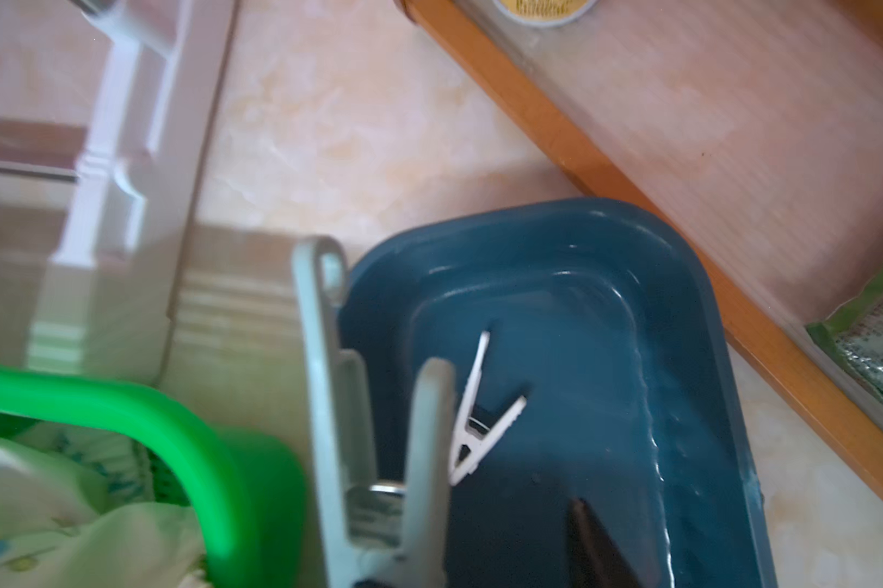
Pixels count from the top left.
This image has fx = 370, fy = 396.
Input: The white clothespin: still ahead of the fingertips after they advance 8 inches in the direction they face? Answer in JSON.
Output: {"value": false}
Input: The dark blue tray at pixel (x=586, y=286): still ahead of the fingertips after they advance 2 inches in the direction they face? Answer in JSON.
Output: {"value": true}
Input: What lateral correction lines the TCP up with the dark blue tray? In inches, please. Answer in JSON. Count left as positive.
Output: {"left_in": -2}
Input: In which lateral direction, left or right, does the white clothespin sit relative to the gripper? Answer in JSON.
Output: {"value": "left"}
